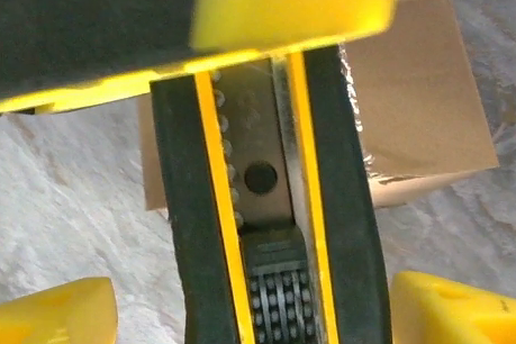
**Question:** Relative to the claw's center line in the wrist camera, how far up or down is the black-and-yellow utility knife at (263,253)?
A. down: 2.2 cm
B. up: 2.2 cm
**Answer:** B. up: 2.2 cm

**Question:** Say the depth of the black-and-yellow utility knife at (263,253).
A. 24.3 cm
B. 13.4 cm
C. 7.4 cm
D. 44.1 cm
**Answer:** C. 7.4 cm

